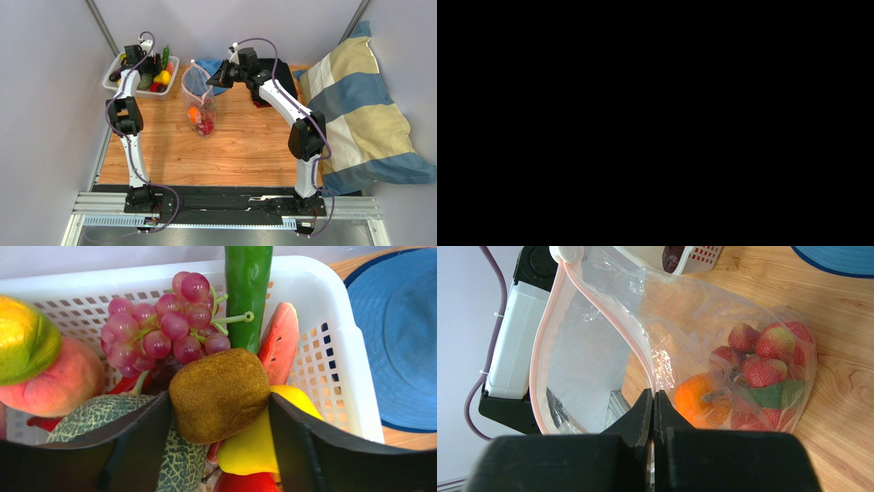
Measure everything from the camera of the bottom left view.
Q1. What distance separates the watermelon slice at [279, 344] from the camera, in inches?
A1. It's 7.1in away.

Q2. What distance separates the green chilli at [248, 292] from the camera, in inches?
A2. It's 5.8in away.

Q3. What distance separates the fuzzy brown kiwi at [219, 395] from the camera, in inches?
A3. It's 4.6in away.

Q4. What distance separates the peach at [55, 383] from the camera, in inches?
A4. It's 7.1in away.

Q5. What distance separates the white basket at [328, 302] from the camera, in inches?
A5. It's 6.7in away.

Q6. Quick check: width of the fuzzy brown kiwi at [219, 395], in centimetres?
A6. Something like 5.7cm.

